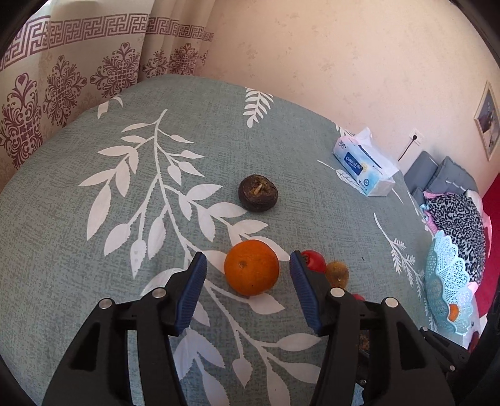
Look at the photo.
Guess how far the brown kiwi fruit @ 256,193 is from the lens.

180 mm

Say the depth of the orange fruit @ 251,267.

117 mm

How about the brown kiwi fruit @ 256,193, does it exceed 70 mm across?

No

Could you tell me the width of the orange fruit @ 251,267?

37 mm

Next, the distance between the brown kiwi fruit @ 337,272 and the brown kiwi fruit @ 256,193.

104 mm

